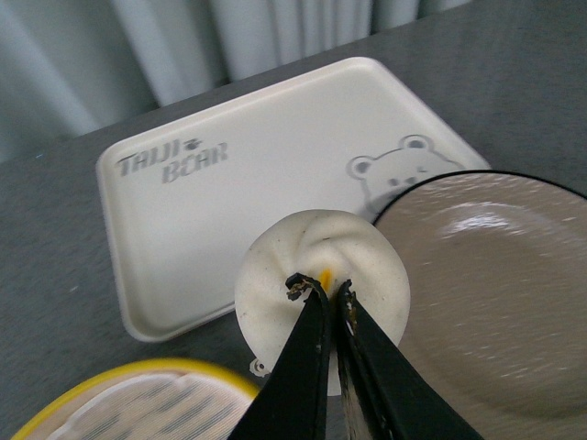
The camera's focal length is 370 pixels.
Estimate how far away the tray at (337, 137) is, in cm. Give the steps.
True size ≈ 38.5 cm
Edge pixels: (112, 254), (431, 111)
Size in the image = √((431 - 112)² + (254 - 111)²) = 350 px
Depth = focal length × true size / size in the image = 370 × 38.5 / 350 = 40.7 cm
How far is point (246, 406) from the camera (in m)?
0.248
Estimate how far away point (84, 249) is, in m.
0.373
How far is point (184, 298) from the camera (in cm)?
32.8
